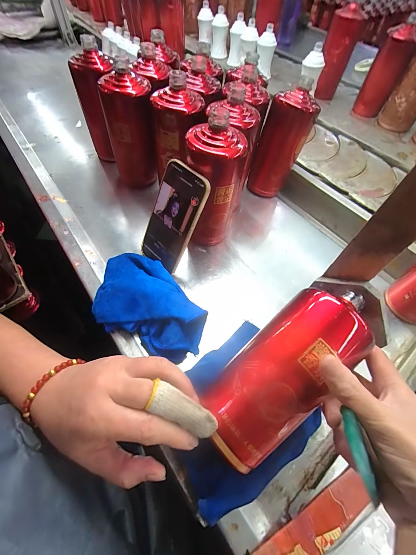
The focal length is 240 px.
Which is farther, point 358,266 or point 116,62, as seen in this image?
point 116,62

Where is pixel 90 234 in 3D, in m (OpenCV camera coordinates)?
(-0.208, -0.077, 0.431)

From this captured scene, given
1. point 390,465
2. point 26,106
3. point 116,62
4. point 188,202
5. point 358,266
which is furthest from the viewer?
point 26,106

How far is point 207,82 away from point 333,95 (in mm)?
490

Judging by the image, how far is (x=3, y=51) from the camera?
773 mm

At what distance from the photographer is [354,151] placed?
557 mm

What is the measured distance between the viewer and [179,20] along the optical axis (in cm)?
79.6

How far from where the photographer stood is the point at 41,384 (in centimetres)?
22.1

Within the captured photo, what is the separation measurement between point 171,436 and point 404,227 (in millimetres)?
249

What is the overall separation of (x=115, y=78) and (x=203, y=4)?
675 millimetres

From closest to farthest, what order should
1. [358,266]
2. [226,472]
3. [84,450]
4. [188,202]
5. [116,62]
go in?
[84,450], [226,472], [358,266], [188,202], [116,62]

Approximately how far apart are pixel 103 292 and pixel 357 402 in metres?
0.310

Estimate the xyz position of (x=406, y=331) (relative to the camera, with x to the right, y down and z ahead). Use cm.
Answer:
(29.8, 8.1, 36.5)

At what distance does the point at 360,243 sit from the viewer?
240 millimetres

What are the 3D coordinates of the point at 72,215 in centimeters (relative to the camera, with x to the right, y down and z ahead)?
(-24.8, -11.3, 44.5)

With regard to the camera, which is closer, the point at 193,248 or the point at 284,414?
the point at 284,414

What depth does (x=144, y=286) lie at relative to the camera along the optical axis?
324mm

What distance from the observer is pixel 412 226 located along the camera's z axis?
0.197m

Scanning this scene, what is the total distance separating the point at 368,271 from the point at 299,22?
1218mm

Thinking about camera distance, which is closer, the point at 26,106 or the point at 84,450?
the point at 84,450

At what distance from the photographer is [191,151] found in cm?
31.5

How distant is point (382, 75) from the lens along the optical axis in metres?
0.578

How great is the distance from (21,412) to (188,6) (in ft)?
3.593
